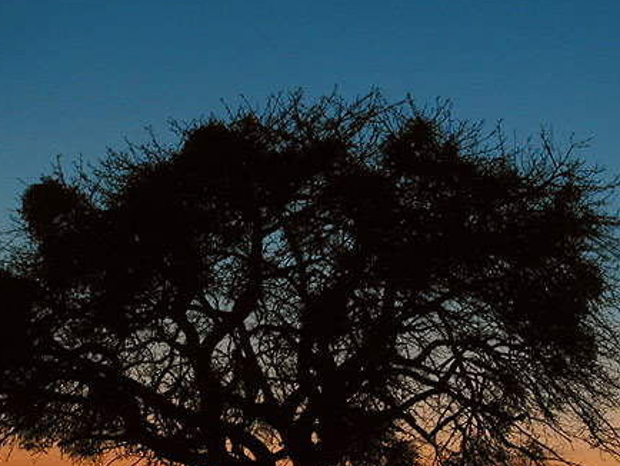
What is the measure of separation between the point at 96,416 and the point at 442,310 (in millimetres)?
6339

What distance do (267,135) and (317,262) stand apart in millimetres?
2388

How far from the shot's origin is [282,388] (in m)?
17.0

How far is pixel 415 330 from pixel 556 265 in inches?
107

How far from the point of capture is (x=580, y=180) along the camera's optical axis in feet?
57.9

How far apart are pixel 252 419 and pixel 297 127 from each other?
16.8ft

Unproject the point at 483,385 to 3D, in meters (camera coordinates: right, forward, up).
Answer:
(2.92, 16.62, -2.56)

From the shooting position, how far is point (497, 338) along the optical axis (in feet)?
54.5

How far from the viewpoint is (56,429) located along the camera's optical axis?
1918cm

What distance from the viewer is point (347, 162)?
17251 millimetres

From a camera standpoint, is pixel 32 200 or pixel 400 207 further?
pixel 32 200

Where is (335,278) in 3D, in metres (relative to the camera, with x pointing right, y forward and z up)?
(0.42, 16.57, -0.75)

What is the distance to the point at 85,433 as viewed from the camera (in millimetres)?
17534

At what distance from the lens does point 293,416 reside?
17.3 meters

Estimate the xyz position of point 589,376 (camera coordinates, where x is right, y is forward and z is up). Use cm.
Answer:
(484, 1710, -248)

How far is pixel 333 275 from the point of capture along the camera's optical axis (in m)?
16.7

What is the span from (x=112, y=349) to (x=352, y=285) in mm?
4336

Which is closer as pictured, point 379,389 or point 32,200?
point 379,389

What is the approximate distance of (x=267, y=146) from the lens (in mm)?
17330

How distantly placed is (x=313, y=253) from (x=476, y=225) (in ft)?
9.17

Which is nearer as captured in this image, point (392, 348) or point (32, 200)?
point (392, 348)
